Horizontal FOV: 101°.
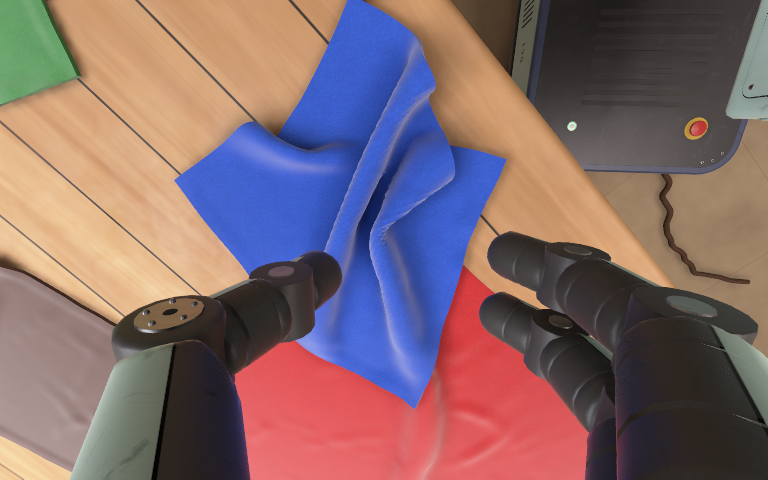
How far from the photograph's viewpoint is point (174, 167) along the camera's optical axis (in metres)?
0.334

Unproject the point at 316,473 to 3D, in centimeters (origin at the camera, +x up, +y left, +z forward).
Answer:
(-33.0, 9.5, 45.2)

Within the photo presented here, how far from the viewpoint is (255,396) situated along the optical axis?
0.419m

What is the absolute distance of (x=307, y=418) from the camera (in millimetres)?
423

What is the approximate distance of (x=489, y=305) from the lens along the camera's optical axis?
0.147m

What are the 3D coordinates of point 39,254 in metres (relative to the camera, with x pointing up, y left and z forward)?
(-0.017, 0.410, 0.381)

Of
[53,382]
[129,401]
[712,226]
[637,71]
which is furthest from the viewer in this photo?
[712,226]

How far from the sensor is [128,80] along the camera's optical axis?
1.022 ft

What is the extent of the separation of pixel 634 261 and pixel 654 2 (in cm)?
68.4

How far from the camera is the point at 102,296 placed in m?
0.392

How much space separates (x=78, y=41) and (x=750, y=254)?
1.685 m

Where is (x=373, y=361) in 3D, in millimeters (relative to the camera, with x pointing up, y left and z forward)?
(-145, 13, 382)

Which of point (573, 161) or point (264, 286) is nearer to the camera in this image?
point (264, 286)

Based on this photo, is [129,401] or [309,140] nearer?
[129,401]

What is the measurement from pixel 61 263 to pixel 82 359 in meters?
0.135

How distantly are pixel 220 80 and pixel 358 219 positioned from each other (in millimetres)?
187

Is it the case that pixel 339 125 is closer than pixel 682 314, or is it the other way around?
pixel 682 314

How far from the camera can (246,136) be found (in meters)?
0.298

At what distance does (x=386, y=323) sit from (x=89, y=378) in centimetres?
41.4

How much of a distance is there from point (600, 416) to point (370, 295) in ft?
0.898

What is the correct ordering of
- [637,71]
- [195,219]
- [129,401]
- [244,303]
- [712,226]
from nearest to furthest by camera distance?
[129,401] < [244,303] < [195,219] < [637,71] < [712,226]

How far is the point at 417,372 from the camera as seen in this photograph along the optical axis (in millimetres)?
355

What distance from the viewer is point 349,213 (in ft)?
0.948
